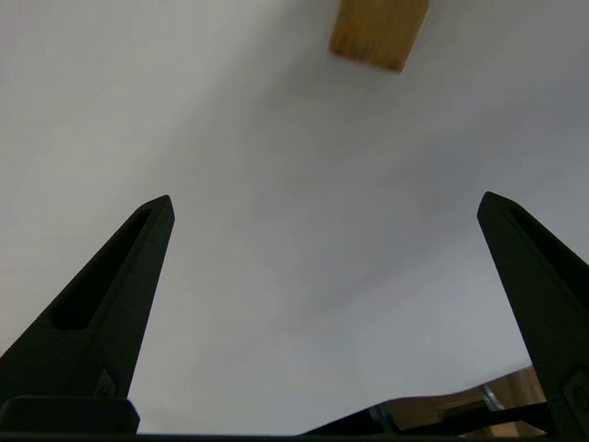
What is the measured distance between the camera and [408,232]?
0.272 metres

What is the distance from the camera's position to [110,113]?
0.788 ft

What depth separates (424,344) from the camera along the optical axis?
32.1cm

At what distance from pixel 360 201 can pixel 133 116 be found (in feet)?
0.502

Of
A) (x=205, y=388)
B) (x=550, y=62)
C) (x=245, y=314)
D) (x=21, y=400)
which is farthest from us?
(x=205, y=388)

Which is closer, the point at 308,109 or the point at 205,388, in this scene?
the point at 308,109

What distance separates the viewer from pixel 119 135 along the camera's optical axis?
24.8 centimetres

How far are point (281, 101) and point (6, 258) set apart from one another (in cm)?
25.4

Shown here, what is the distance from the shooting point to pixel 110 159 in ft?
0.844

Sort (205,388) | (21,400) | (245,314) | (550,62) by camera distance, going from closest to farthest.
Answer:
(21,400)
(550,62)
(245,314)
(205,388)

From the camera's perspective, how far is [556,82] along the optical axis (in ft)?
0.716

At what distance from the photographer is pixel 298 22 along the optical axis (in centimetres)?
20.7

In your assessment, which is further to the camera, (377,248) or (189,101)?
(377,248)

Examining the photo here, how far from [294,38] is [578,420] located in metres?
0.199

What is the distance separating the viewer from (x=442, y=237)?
0.889ft

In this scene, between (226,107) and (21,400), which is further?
(226,107)

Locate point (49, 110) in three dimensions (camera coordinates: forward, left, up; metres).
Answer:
(0.241, 0.152, 0.068)

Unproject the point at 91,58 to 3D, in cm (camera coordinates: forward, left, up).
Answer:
(22.3, 11.6, 9.3)

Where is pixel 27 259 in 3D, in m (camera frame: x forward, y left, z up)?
(0.307, 0.211, -0.031)

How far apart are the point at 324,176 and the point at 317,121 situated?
37mm

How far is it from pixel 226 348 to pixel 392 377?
0.484 ft

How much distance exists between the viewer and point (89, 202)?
27.5 centimetres

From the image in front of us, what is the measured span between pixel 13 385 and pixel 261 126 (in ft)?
0.645
